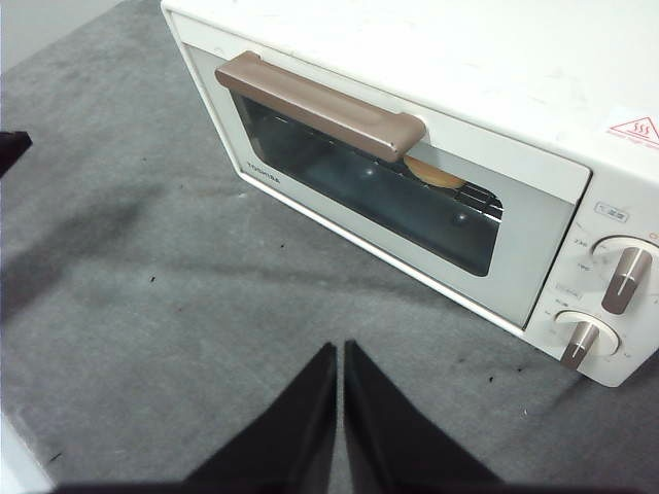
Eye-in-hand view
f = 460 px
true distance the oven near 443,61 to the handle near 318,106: 6.7 cm.
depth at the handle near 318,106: 24.9 cm.
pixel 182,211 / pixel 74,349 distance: 16.4 cm.
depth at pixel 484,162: 22.8 cm.
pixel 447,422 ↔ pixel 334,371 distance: 25.8 cm.
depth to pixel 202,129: 56.1 cm.
